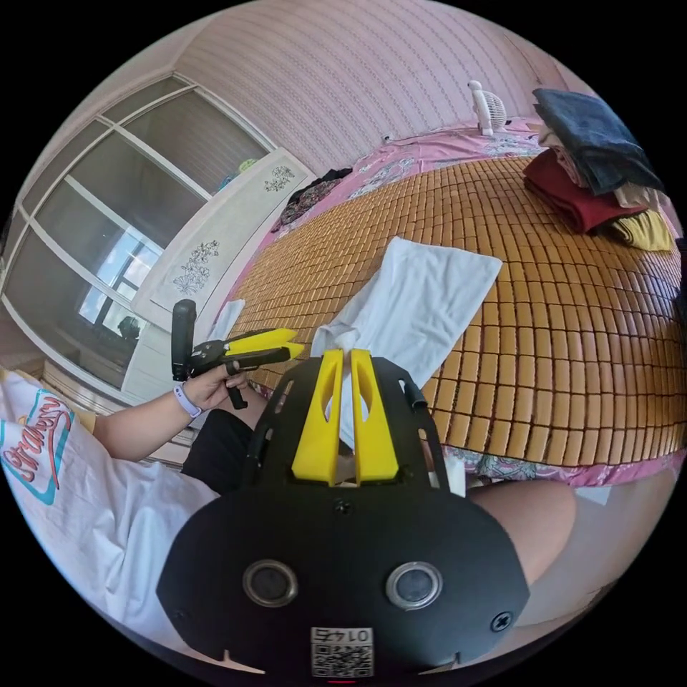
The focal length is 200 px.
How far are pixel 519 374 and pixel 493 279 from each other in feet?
0.496

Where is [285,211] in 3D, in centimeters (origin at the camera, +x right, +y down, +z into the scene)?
(-45.4, -107.4, 129.1)

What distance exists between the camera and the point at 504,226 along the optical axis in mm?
279

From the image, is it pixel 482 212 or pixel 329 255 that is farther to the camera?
pixel 329 255

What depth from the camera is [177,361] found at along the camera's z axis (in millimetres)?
259

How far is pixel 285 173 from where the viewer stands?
4.627 feet

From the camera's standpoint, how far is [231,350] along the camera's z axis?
29.0 centimetres

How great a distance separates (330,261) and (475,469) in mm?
613

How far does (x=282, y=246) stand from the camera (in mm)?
1002

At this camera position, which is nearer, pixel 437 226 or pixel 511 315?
pixel 511 315

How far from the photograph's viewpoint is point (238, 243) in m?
1.251

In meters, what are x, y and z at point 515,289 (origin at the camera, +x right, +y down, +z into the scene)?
(0.260, -0.095, 0.232)

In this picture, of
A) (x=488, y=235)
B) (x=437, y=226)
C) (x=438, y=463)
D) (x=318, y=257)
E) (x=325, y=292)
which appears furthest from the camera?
(x=318, y=257)

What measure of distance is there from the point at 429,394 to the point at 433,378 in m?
0.023

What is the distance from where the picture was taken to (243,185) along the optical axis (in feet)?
3.895

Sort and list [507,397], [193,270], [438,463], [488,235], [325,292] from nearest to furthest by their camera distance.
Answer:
[438,463]
[507,397]
[488,235]
[325,292]
[193,270]

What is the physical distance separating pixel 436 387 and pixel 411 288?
0.182 m

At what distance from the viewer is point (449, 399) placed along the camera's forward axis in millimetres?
236

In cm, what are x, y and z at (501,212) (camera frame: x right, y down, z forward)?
(34.2, -30.3, 29.5)

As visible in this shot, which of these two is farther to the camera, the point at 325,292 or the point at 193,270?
the point at 193,270

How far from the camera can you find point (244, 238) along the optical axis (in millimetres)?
1275

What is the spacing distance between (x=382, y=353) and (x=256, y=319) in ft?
1.831

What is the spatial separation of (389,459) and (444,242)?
435mm
